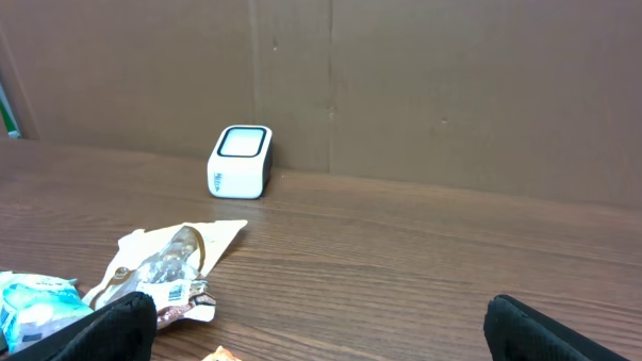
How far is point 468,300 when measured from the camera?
1.176ft

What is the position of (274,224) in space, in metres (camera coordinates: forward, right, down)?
(0.494, -0.067, 0.063)

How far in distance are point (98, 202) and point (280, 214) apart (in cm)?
29.5

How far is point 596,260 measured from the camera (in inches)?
16.68

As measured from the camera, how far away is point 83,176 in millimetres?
644

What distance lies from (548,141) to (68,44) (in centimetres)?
92.7

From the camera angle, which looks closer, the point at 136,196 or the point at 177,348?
the point at 177,348

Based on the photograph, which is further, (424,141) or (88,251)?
(424,141)

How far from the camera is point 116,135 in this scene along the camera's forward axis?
778 mm

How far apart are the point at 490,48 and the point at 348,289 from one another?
409 mm

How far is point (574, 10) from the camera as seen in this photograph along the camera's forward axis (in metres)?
0.466

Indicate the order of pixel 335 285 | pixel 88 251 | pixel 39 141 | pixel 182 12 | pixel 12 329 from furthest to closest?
pixel 39 141 > pixel 182 12 > pixel 88 251 > pixel 335 285 > pixel 12 329

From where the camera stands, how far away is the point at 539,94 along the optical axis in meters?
0.517

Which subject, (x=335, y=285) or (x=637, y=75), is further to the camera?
(x=637, y=75)

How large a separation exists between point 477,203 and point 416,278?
230 millimetres

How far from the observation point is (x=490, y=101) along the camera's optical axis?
21.29 inches

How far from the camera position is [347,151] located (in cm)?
64.1

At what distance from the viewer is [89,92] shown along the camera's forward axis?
29.58 inches

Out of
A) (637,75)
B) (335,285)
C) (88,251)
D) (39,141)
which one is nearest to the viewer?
(335,285)

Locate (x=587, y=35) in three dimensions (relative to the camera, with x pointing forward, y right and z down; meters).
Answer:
(0.473, 0.368, -0.200)

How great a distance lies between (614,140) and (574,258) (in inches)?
8.68

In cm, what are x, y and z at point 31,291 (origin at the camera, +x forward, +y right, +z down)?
(27.7, -23.4, 9.0)

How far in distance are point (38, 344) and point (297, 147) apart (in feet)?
1.997
